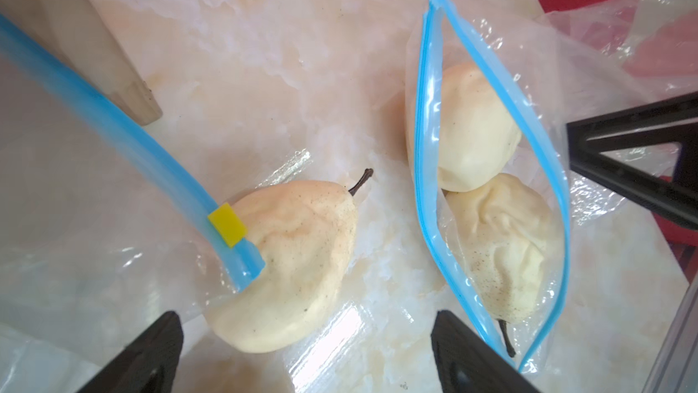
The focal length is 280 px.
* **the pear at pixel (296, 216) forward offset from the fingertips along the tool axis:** 53 mm.
